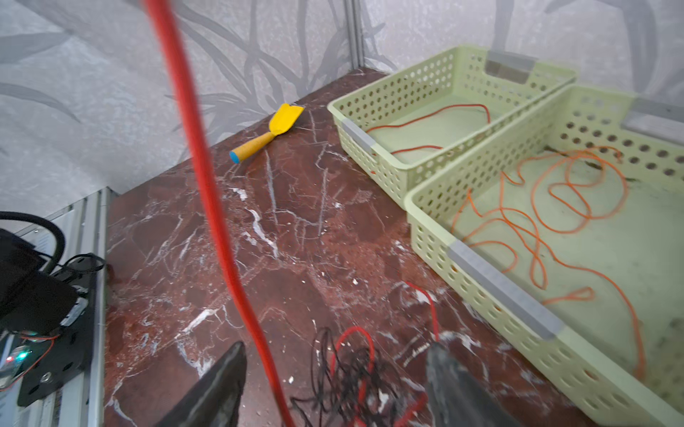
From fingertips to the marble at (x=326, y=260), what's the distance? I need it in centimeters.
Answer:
roughly 22.0 cm
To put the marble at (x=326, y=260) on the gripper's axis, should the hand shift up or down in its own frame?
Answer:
Go down.
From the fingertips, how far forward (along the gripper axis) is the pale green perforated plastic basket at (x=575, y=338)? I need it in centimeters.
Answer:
3.5 cm along the approach axis.
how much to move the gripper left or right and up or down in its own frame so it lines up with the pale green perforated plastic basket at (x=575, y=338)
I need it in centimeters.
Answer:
Go 14.8 cm right and 4.0 cm down.
